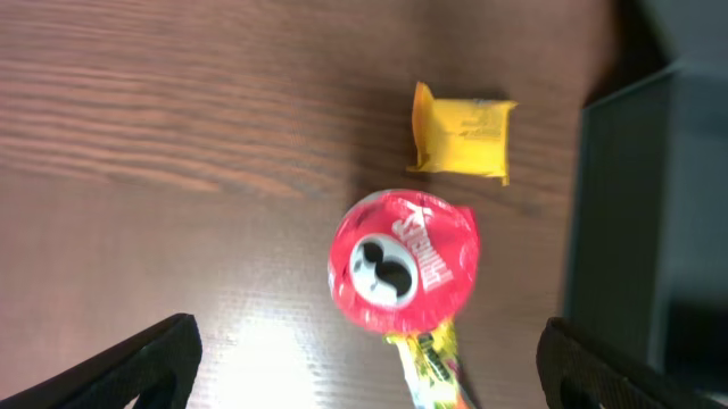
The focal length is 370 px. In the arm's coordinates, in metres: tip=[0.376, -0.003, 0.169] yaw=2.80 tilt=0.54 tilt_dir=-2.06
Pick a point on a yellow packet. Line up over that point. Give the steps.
Yellow packet: pixel (458, 125)
Going straight down, the gripper lands at: (349, 291)
Error right in the picture ≈ 0.076 m
Error up in the picture ≈ 0.101 m
Picture right, in the arm's axes = (cos(yaw), sin(yaw)) = (cos(2.80), sin(2.80)) = (-0.942, 0.335)
Picture up, in the arm's axes = (-sin(yaw), cos(yaw)) = (-0.335, -0.942)
Move = error right · picture right + error up · picture up = 0.076 · (-0.942, 0.335) + 0.101 · (-0.335, -0.942) = (-0.105, -0.070) m
Target = tip + move = (0.376, -0.003) + (-0.105, -0.070) = (0.271, -0.073) m
Distance to move = √((-0.105)² + (-0.070)²) = 0.126 m
Lined up before moving (within 0.02 m)? 0.126 ≥ 0.02, so no
